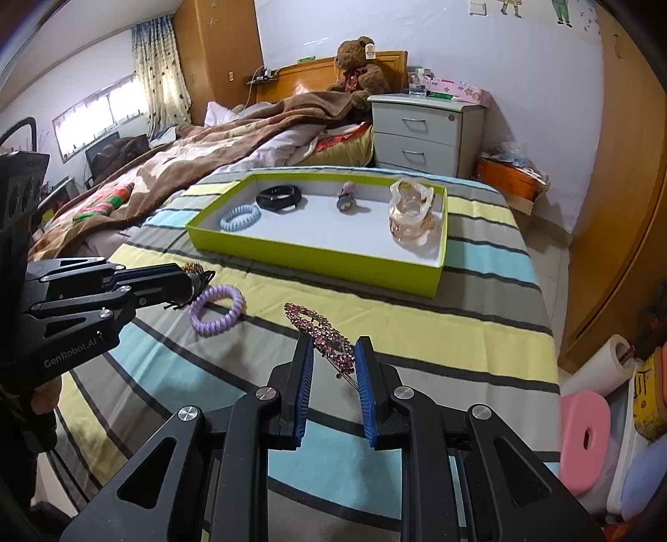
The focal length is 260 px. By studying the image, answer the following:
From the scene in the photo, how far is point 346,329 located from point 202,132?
170.7 centimetres

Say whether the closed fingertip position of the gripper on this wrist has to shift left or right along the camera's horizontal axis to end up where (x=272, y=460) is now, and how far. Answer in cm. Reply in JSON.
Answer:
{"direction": "left", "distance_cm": 3.6}

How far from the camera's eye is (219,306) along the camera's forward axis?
21.2 centimetres

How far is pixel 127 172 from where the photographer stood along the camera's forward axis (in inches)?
48.60

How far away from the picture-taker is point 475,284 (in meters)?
0.197

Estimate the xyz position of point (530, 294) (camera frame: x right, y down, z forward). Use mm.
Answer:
(178, 13, 180)

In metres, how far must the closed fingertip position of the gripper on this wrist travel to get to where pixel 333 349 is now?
0.006

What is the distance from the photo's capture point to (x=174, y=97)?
1.740 metres

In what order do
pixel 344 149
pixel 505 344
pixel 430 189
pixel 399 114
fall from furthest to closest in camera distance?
pixel 344 149, pixel 399 114, pixel 430 189, pixel 505 344

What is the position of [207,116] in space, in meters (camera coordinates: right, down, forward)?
(-1.025, -1.343, 1.618)

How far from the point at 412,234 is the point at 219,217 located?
240 millimetres

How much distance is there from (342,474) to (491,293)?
0.585 feet

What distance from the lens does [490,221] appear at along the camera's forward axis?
10.35 inches

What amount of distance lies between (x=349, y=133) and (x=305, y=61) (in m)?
1.022

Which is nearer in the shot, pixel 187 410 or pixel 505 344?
pixel 187 410

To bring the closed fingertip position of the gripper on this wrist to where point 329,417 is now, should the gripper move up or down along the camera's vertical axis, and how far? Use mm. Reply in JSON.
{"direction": "down", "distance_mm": 46}

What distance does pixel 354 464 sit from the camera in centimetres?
11.6

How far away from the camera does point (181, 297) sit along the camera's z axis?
145 mm

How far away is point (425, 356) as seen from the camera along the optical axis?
0.523 feet

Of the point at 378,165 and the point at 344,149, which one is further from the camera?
the point at 378,165

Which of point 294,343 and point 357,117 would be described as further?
point 357,117

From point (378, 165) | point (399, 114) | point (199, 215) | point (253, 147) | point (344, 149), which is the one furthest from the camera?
point (378, 165)

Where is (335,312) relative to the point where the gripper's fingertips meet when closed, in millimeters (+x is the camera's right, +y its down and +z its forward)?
(2, -12, 66)

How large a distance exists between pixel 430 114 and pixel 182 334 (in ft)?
3.224

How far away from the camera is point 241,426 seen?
0.062 m

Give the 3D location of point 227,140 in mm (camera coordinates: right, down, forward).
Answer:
(-525, -705, 1081)

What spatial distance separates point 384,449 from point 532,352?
0.510 feet
